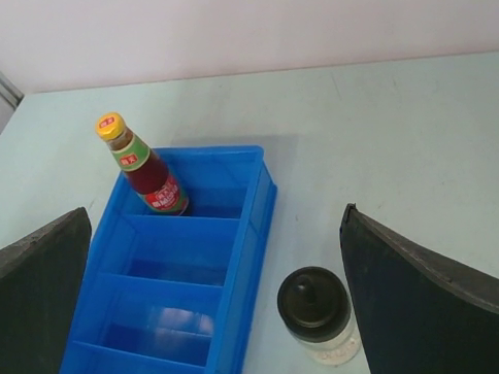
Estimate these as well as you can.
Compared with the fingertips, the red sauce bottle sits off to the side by 8cm to the left.
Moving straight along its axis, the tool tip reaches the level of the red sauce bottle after 25cm.
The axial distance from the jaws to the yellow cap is 26cm.
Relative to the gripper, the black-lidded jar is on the right.
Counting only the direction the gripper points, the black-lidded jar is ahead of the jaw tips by 6cm.
